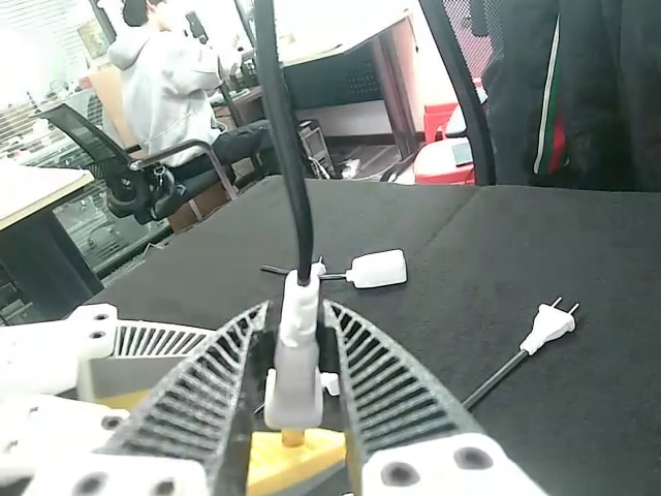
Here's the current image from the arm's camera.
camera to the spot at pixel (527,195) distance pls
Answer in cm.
46.9 cm.
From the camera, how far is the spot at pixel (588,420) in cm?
26.1 cm.
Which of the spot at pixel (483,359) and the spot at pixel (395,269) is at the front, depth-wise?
The spot at pixel (483,359).
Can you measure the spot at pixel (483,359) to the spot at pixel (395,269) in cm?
12.2 cm.
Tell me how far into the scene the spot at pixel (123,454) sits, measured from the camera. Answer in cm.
7.8 cm.
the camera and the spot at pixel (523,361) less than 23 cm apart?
No.
